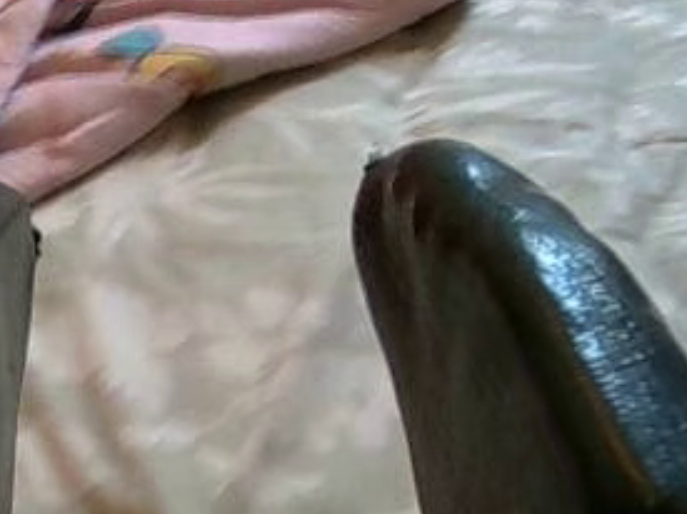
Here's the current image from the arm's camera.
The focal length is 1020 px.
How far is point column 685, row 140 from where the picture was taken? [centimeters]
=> 67.4 centimeters.
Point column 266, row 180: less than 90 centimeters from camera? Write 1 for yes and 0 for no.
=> 1
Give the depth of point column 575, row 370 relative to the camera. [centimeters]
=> 6.4 centimeters.
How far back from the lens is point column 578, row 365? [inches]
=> 2.5 inches.
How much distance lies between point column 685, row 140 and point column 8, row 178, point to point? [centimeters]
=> 42.2 centimeters.
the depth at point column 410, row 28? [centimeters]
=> 79.4 centimeters.
